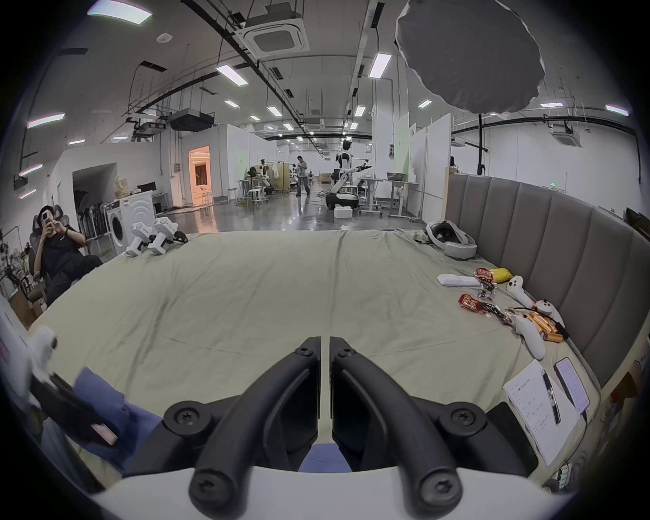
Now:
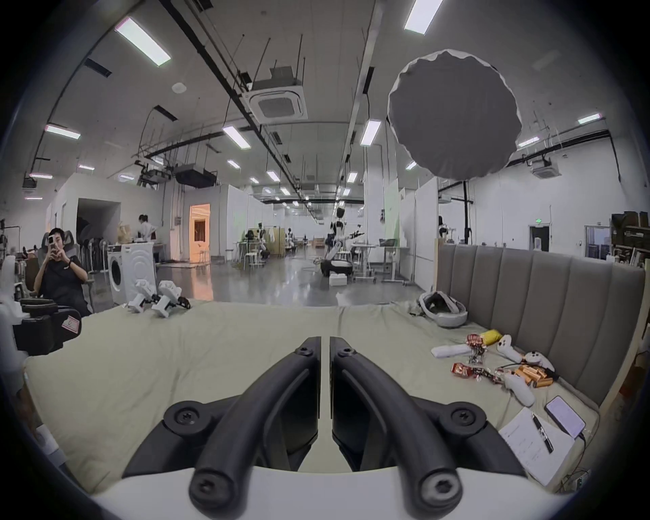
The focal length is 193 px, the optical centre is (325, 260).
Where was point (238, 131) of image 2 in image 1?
[233, 69]
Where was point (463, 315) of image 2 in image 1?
[473, 247]
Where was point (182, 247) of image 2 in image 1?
[184, 192]
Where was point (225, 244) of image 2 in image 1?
[227, 184]
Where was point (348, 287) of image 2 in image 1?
[353, 220]
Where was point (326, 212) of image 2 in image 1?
[332, 147]
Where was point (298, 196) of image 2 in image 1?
[302, 131]
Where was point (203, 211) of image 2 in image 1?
[202, 154]
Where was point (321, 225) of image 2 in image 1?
[327, 160]
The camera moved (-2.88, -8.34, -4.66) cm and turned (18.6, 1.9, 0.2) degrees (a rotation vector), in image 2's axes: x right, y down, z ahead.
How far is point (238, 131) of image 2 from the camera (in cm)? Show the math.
Match in image 1: (233, 69)
Lens distortion: too large to triangulate
Estimated depth ≈ 360.7 cm
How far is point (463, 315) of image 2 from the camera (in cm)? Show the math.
Match in image 1: (473, 247)
Lens distortion: too large to triangulate
Estimated depth ≈ 67.2 cm
